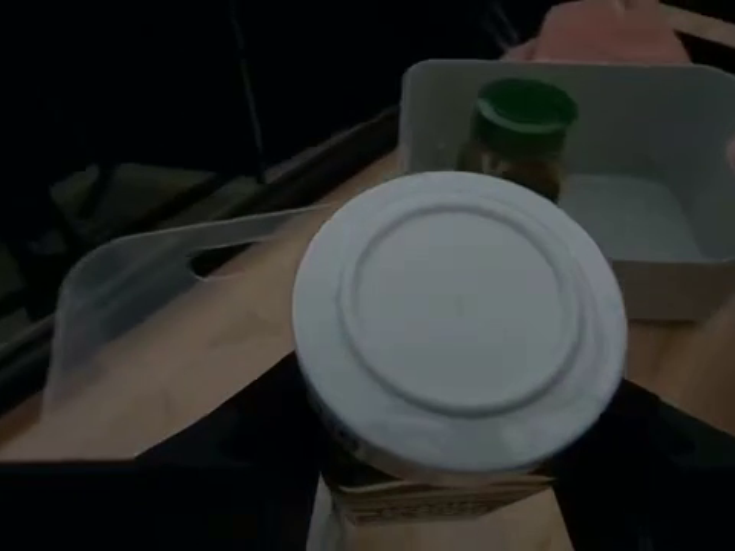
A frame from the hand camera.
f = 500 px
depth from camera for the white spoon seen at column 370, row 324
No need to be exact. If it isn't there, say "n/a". n/a
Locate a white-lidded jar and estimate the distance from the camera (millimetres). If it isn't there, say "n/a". column 460, row 312, 66 mm
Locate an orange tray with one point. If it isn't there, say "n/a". n/a
